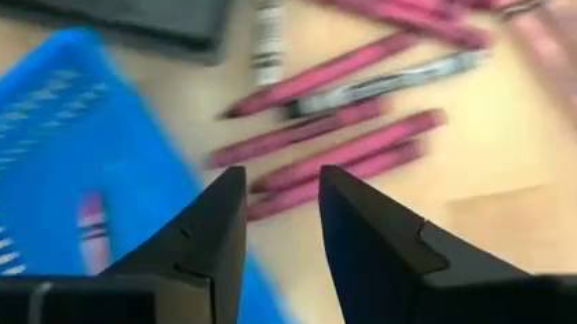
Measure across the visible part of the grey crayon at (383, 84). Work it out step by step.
Actual span ≈ 9.3 cm
Edges: (285, 112), (486, 55)
Span in pixels = √((486 − 285)² + (112 − 55)²) = 209 px
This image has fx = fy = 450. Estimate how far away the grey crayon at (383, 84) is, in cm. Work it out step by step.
Depth = focal length × actual span / span in pixels = 450 × 9.3 / 209 = 20.0 cm
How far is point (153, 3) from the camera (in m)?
0.209
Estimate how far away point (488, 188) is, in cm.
19.4
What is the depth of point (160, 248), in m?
0.064
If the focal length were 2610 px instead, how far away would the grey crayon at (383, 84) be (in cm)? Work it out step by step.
Depth = focal length × actual span / span in pixels = 2610 × 9.3 / 209 = 116.1 cm
